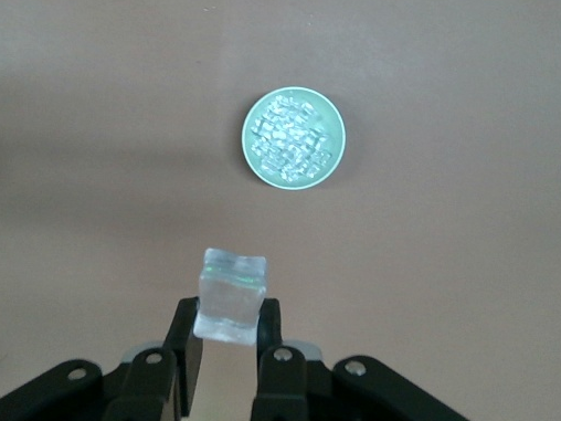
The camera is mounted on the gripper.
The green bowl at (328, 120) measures 13.6 cm across.
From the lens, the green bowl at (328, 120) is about 57.9 cm away.
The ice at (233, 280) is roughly 2.2 cm across.
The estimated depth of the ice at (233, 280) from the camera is 15.3 cm.
